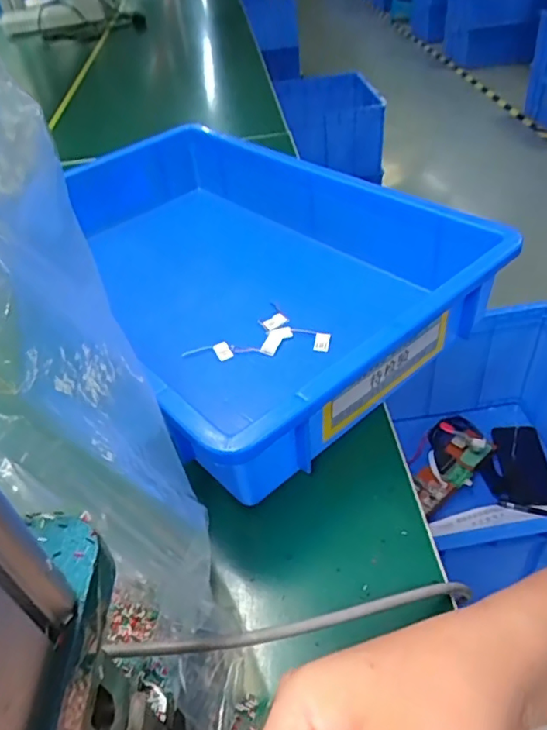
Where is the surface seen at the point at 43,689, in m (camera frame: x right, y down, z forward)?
(-0.050, 0.070, 0.120)

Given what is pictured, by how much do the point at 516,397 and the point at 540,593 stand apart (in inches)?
33.85

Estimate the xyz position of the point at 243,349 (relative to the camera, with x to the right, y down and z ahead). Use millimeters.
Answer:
(-24, -12, 451)

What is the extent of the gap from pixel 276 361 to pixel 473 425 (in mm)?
689

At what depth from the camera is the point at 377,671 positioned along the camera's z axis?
20.1cm

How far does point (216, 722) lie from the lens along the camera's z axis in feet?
0.869

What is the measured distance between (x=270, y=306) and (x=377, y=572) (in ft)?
0.828

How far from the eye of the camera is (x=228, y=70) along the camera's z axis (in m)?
1.759

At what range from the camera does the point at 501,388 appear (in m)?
1.027

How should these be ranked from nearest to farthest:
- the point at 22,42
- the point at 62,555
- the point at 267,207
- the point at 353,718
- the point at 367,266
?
1. the point at 62,555
2. the point at 353,718
3. the point at 367,266
4. the point at 267,207
5. the point at 22,42

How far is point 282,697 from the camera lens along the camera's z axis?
0.675 ft

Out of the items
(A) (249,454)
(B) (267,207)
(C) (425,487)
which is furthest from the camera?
(C) (425,487)

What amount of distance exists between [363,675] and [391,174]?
2.784 metres

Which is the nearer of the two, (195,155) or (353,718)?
(353,718)

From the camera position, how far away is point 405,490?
354 millimetres

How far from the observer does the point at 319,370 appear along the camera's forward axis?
1.434 feet

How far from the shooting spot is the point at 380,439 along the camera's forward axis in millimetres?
385

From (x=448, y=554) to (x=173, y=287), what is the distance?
1.407ft

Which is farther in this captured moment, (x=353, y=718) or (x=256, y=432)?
(x=256, y=432)

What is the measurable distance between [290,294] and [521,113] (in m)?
2.097

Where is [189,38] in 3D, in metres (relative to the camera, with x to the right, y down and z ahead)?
(-0.349, -1.357, 2.301)

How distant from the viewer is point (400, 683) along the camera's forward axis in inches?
7.78

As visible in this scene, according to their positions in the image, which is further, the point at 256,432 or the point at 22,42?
the point at 22,42
